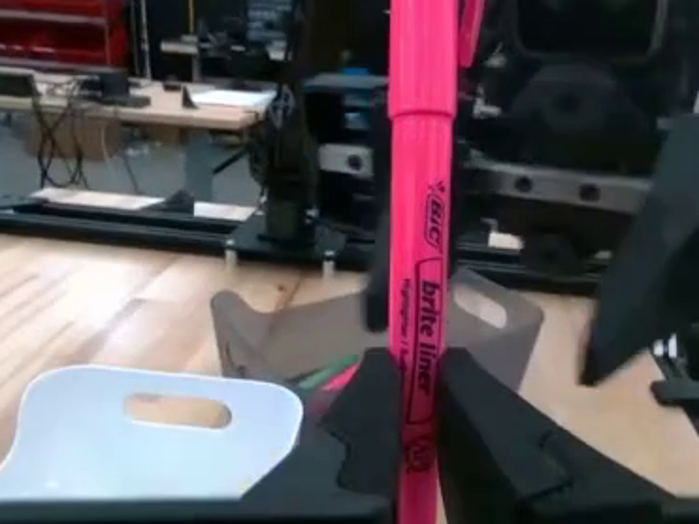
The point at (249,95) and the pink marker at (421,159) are 2279 millimetres apart.
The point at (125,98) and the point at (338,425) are 2142 millimetres apart.
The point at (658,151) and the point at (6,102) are 2269 millimetres apart.
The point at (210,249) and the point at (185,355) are 220 millimetres apart.
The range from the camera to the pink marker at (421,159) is 99 millimetres.
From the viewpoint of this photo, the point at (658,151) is 178 millimetres away.
